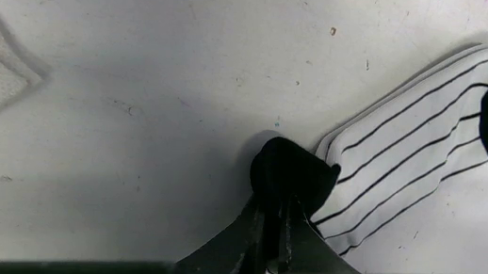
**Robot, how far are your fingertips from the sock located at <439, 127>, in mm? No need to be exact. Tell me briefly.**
About 98 mm from the sock located at <439, 127>.

